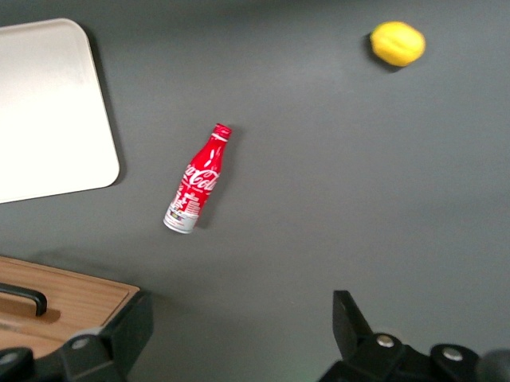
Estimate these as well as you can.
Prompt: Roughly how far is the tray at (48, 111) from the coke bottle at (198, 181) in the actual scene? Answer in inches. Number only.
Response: 11.1

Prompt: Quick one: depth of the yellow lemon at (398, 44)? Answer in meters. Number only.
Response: 0.456

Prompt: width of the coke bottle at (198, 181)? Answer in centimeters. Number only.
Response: 5.3

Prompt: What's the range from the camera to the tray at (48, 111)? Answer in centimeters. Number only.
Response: 50.4

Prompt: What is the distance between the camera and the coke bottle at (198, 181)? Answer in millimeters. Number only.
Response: 483

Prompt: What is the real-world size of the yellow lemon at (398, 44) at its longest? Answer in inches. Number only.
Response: 3.2

